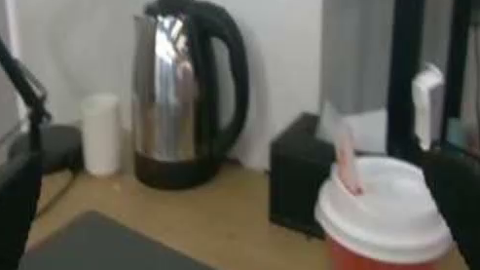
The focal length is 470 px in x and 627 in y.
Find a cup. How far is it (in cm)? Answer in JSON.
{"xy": [99, 108], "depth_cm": 80.6}
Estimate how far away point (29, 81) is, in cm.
88.0
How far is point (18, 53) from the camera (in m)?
1.220
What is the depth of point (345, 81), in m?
0.800
